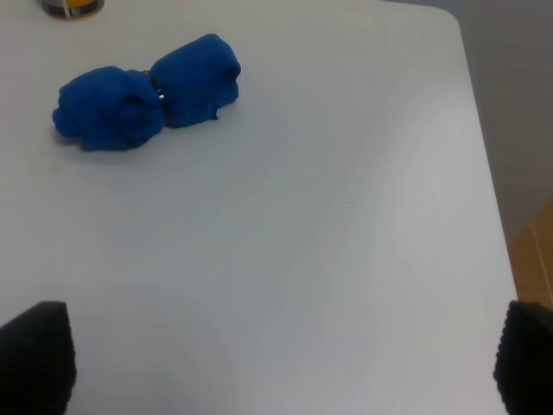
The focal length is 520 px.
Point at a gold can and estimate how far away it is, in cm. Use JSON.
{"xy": [81, 12], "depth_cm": 56.4}
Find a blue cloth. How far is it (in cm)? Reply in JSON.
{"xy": [112, 108], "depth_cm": 42.6}
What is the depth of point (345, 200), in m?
0.454
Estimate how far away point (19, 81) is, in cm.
50.9
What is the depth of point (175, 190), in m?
0.448
